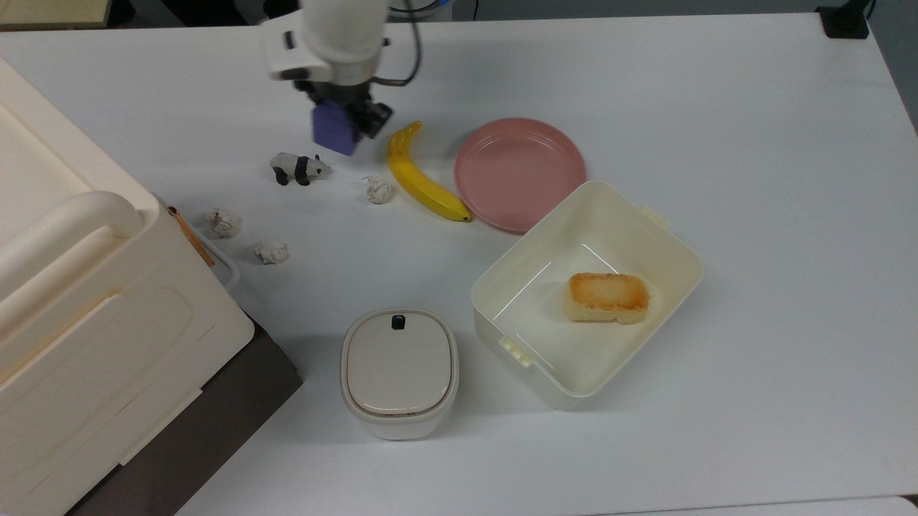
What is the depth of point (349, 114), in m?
0.82
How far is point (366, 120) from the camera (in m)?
0.85
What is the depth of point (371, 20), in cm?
62.1
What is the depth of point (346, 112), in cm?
82.2
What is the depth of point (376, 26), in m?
0.64
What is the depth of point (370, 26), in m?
0.63
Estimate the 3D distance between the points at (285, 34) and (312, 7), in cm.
9.0
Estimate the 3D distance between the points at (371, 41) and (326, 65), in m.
0.06
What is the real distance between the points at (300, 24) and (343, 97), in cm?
10.0
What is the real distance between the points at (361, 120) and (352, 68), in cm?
16.9
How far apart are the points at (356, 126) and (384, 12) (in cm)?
23.8
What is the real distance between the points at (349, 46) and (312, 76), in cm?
7.1
